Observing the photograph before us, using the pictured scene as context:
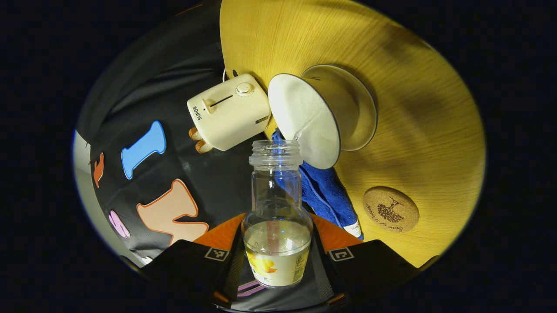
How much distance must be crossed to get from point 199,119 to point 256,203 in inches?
8.37

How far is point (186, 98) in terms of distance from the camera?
1.188ft

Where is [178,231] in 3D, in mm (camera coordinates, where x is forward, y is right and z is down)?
(325, -339, 276)

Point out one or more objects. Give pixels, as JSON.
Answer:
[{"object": "teacup", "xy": [322, 117]}, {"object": "tilted water bottle", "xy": [277, 217]}]

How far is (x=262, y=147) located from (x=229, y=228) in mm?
81

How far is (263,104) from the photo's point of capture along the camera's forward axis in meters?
0.25

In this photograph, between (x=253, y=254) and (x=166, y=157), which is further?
(x=166, y=157)

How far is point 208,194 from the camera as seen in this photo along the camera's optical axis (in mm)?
402

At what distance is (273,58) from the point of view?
172 millimetres

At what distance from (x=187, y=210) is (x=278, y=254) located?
1.397ft

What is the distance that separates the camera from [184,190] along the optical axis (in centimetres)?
37.6

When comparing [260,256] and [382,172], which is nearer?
[260,256]

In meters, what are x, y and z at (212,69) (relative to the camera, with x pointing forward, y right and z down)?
(0.371, -0.244, -0.382)

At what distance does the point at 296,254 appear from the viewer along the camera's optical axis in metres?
0.08

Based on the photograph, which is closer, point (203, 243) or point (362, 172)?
point (203, 243)

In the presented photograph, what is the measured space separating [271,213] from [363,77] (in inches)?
6.05

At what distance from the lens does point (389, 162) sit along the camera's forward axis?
0.12 metres

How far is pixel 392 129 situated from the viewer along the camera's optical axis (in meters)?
0.10
